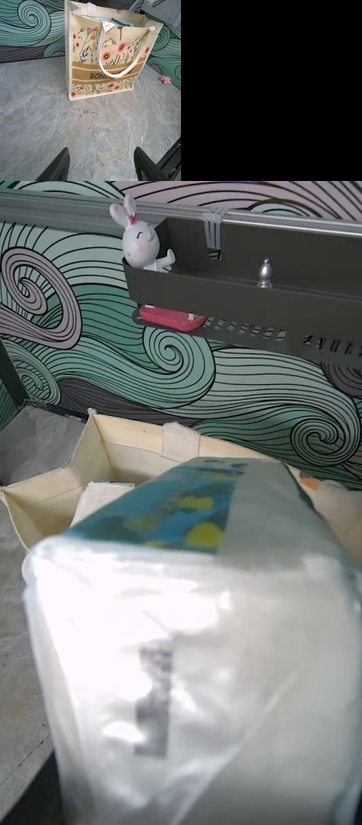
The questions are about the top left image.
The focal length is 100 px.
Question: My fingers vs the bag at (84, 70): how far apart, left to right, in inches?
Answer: Left 2.4 inches.

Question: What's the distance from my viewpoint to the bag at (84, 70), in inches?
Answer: About 14.3 inches.

